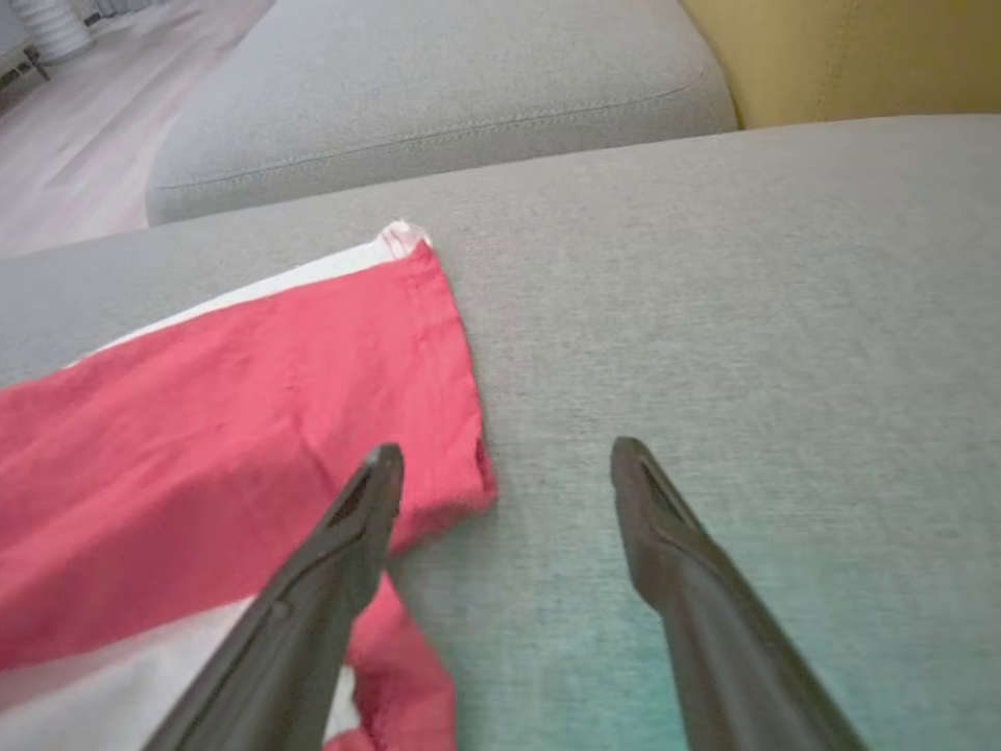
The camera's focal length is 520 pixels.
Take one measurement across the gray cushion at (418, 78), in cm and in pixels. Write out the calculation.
True size: about 50.0 cm
Edge pixels: (179, 118), (697, 33)
Apparent size = sqrt((697 - 179)^2 + (118 - 33)^2) = 525 px
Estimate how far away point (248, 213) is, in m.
0.298
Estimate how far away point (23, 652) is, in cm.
13.0
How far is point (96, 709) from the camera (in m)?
0.124
